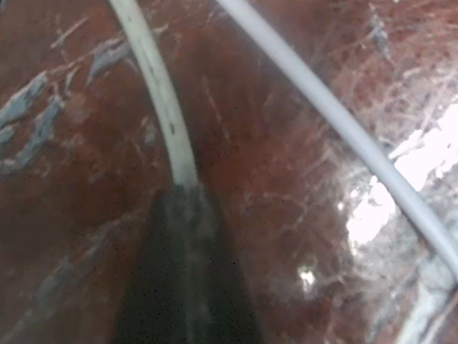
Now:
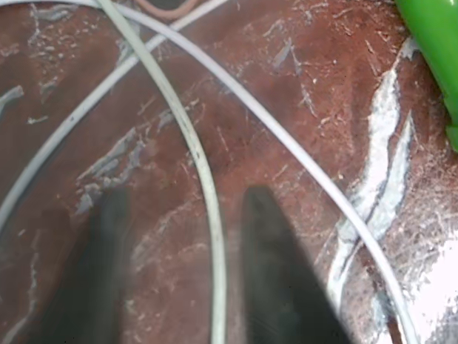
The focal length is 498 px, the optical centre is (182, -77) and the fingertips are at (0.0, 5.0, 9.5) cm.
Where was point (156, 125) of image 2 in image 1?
[86, 69]
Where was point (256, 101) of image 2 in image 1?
[276, 35]
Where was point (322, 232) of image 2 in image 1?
[389, 271]
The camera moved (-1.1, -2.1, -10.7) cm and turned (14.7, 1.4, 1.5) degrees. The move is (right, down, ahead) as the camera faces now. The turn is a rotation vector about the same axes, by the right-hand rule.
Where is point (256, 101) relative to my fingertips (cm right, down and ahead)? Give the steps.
Match in image 1: (276, 35)
Lens distortion: small, but non-square pixels can throw off triangulation
Estimated depth ≈ 19.5 cm
Right of the camera ≈ 2.9 cm
Down from the camera ≈ 6.5 cm
Offset = (right, down, depth) - fingertips = (2.9, 6.5, 19.5) - (0.0, 5.0, 9.5) = (2.9, 1.5, 10.0) cm
Would closing now pinch that exact spot? no
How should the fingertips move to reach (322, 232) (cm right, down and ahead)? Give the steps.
Match in image 1: (389, 271)
Lens distortion: small
Corrected for the turn = (389, 271) rotated by (-14.7, -1.4, -1.5) degrees = (440, 495)
Parallax in y = 495 - 232 = 263 px
Pixels from centre = 495 - (-77) = 572 px
Depth = (focal length × move down - pixels from centre × move ahead) / parallax = (498 × (-2.1) - 572 × (-10.7)) / 263 = (-1045.8 - (-6120.4)) / 263 = 5074.6 / 263 = 19.3 cm
Right of the camera ≈ 5.4 cm
Down from the camera ≈ 11.2 cm
Offset = (right, down, depth) - fingertips = (5.4, 11.2, 19.3) - (0.0, 5.0, 9.5) = (5.4, 6.2, 9.8) cm
Would closing now pinch that exact spot? no
